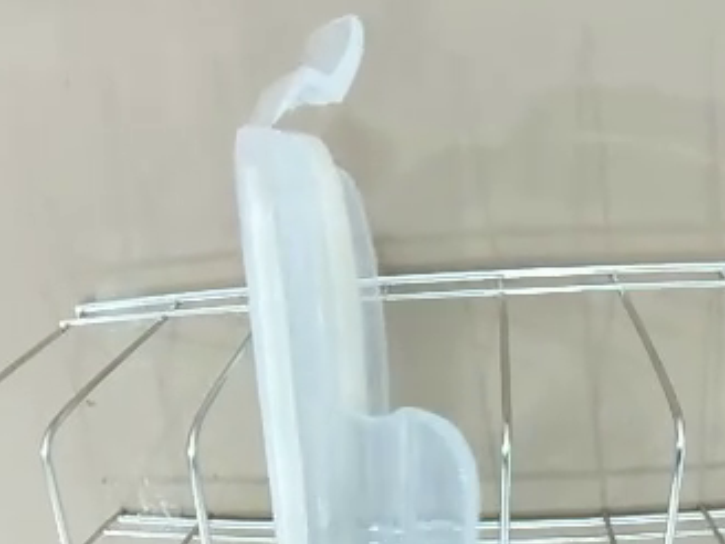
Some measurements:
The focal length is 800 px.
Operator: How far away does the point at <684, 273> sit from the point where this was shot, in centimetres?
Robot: about 24.8cm
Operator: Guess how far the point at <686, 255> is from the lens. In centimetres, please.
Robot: about 24.8cm
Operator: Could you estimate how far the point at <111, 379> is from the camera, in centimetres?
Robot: about 28.5cm
